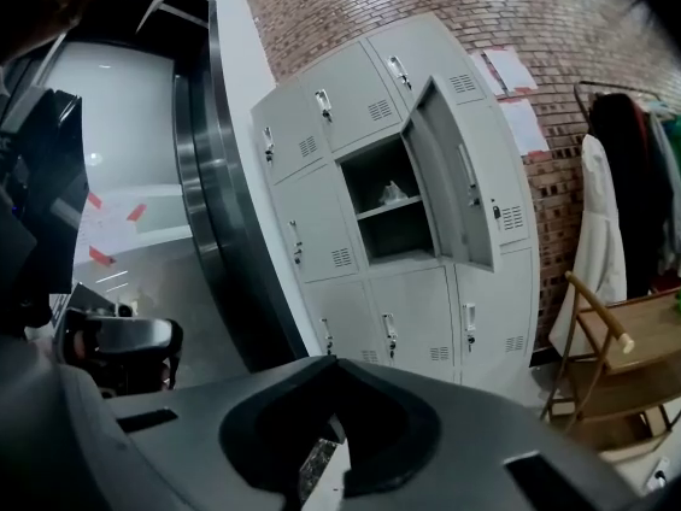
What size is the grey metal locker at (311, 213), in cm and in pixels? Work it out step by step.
Real size ≈ 43.4 cm
Edges: (303, 173), (325, 277)
Apparent size = √((325 − 303)² + (277 − 173)²) = 106 px
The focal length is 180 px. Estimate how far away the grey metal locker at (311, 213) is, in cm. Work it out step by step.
Depth = focal length × real size / apparent size = 180 × 43.4 / 106 = 73.7 cm
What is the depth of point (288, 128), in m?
0.640
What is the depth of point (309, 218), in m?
0.715
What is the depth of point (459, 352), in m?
0.595
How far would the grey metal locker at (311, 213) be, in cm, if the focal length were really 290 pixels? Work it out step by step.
Depth = focal length × real size / apparent size = 290 × 43.4 / 106 = 118.7 cm
